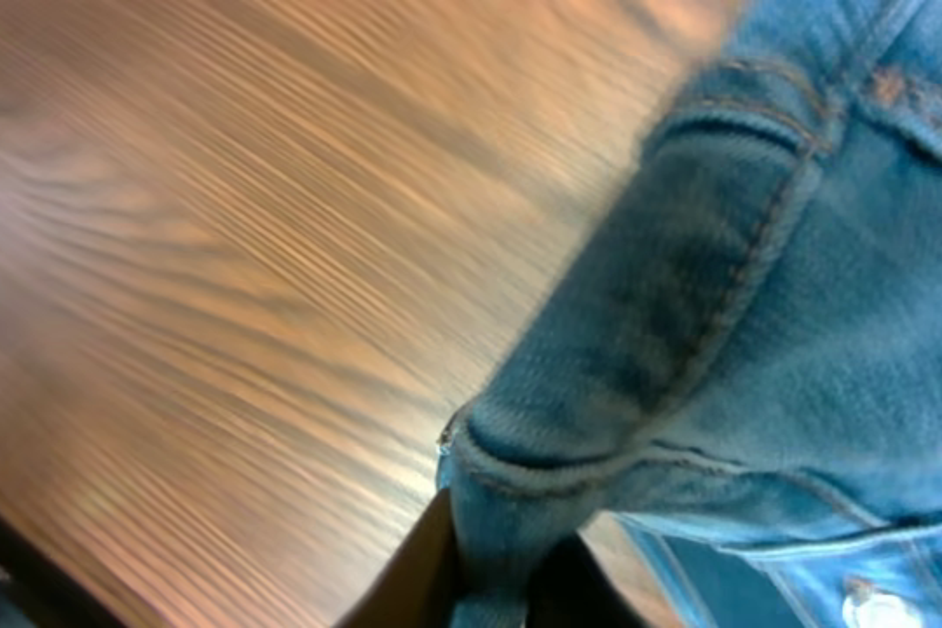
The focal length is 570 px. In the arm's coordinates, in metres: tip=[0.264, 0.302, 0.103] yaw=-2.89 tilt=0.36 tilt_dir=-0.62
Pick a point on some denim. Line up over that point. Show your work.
Denim: pixel (770, 389)
Going straight down, the gripper lands at: (564, 367)
Offset right in the picture ≈ 0.067 m
Offset up in the picture ≈ -0.006 m
Picture right, in the arm's axes = (cos(yaw), sin(yaw)) = (cos(-2.89), sin(-2.89)) = (-0.969, -0.249)
Picture up, in the arm's axes = (-sin(yaw), cos(yaw)) = (0.249, -0.969)
Move = offset right × picture right + offset up × picture up = 0.067 × (-0.969, -0.249) + (-0.006) × (0.249, -0.969) = (-0.066, -0.011) m
Target = tip + move = (0.264, 0.302) + (-0.066, -0.011) = (0.198, 0.291) m
Length of the move = √((-0.066)² + (-0.011)²) = 0.067 m
Lined up to begin with (within 0.02 m)? 0.067 ≥ 0.02, so no
